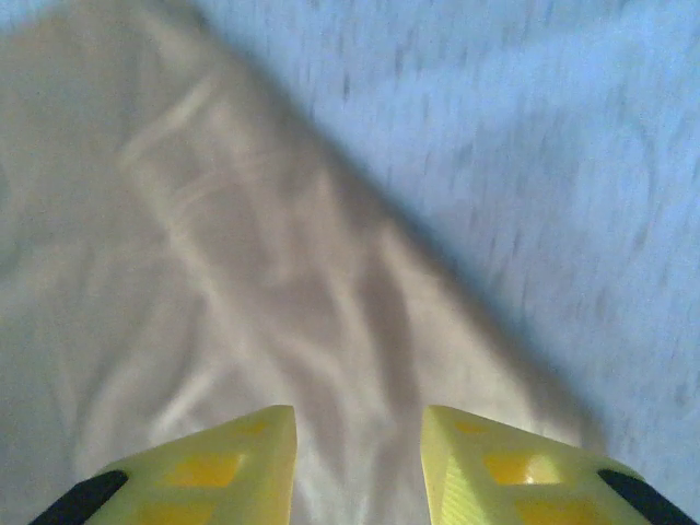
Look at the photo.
1. What lateral offset do the fingertips have to make up to be aligned with the tan fabric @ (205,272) (centimetres)? No need to be exact.
Left: 7 centimeters.
2. Give the along-axis distance from the fingertip plane to the tan fabric. [centimetres] No need to be exact.
10 centimeters.
